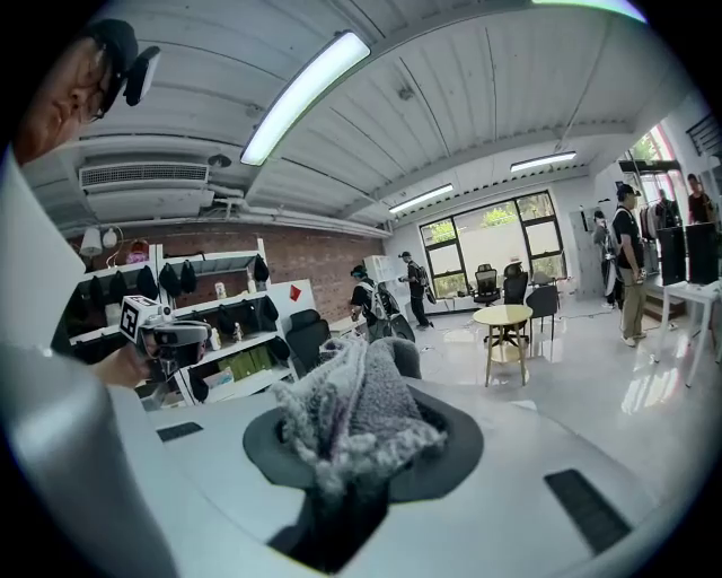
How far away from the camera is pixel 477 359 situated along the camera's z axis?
202.2cm

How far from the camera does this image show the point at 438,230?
14.822ft

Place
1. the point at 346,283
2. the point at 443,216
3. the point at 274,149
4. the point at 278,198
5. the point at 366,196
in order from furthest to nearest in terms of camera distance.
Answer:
the point at 443,216
the point at 346,283
the point at 366,196
the point at 278,198
the point at 274,149

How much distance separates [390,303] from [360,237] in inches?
107.43

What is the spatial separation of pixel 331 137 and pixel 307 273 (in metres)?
2.112

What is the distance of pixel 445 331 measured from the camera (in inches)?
131.58

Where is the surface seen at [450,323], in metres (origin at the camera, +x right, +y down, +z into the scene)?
(1.994, 0.742, 3.717)

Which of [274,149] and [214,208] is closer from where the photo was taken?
[274,149]

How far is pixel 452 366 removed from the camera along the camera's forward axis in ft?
6.770

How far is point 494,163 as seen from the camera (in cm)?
228.3

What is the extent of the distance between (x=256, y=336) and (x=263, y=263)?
0.765 metres

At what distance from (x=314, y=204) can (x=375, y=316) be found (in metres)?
2.367

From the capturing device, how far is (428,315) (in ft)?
15.641

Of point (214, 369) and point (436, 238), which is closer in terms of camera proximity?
point (214, 369)

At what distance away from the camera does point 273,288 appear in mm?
1767

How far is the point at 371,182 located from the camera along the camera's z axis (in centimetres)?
265.1

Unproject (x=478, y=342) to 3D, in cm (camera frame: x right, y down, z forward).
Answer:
(186.5, 83.7, 244.8)
